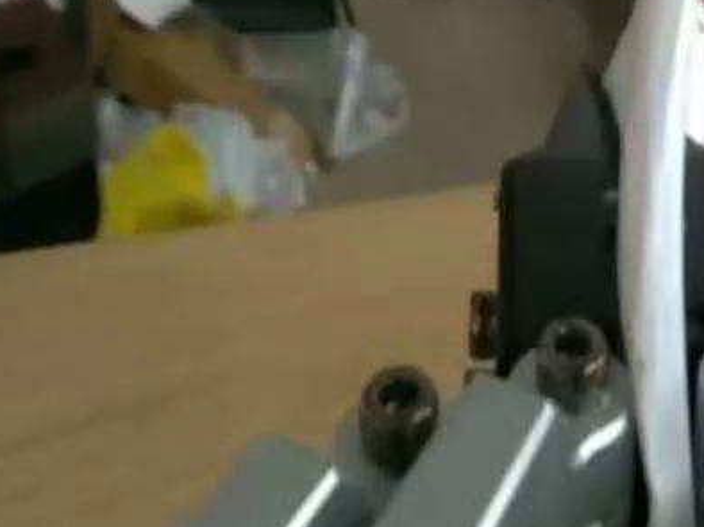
For the spot at (125, 40) and the spot at (445, 515), which is farther from the camera? Reply in plain English. When the spot at (125, 40) and the spot at (445, 515) are compared by camera distance, the farther is the spot at (125, 40).
What is the direct line distance between the spot at (125, 40) and the spot at (445, 515), in centimetres? No need to be exact. Reply in plain English. The real-world distance between the spot at (125, 40) and the spot at (445, 515) is approximately 180 centimeters.
Identify the one closer to the camera: the spot at (159, 81) or the spot at (569, 233). Reply in plain English. In this photo, of the spot at (159, 81) and the spot at (569, 233), the one closer to the camera is the spot at (569, 233).
